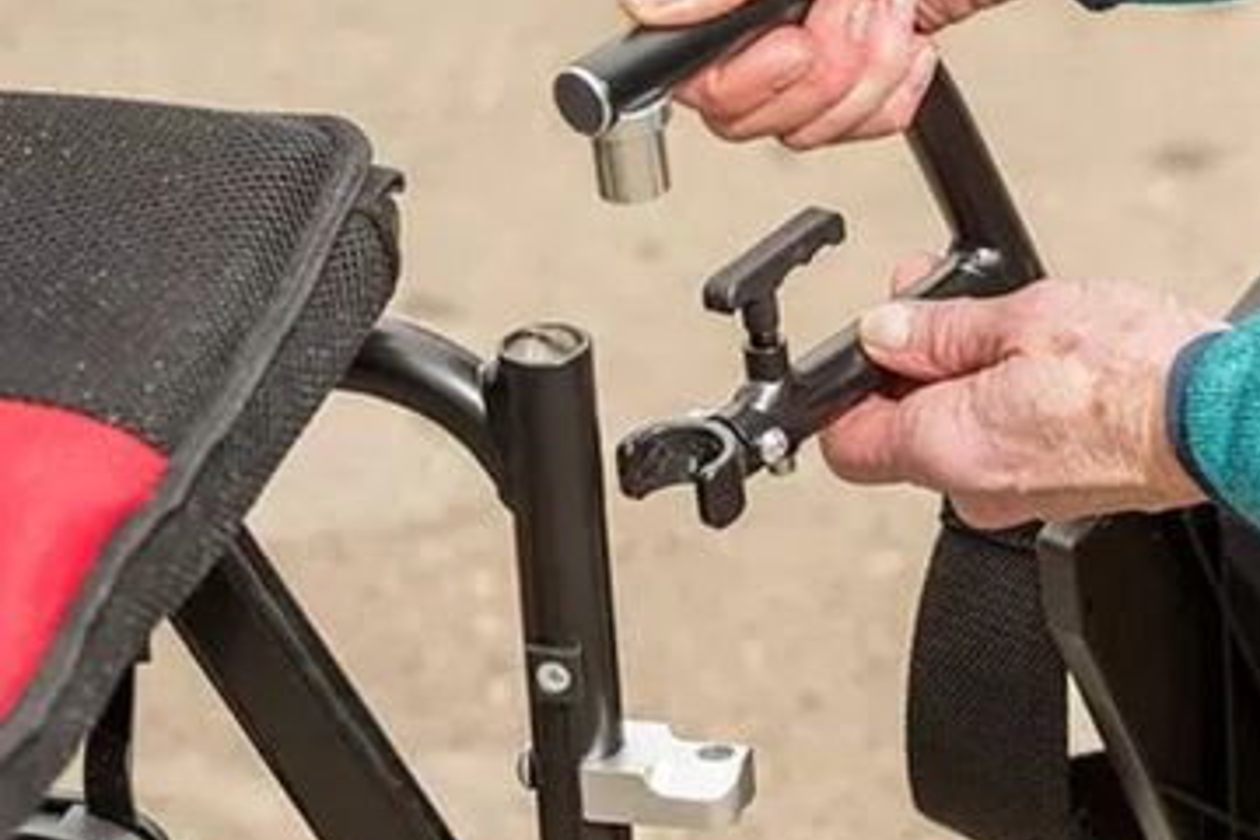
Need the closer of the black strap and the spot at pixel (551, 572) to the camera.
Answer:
spot at pixel (551, 572)
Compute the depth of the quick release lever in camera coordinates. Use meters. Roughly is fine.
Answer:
1.2
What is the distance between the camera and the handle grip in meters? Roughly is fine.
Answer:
1.2
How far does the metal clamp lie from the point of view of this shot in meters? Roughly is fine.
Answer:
1.2
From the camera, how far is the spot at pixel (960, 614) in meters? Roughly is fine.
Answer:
1.3
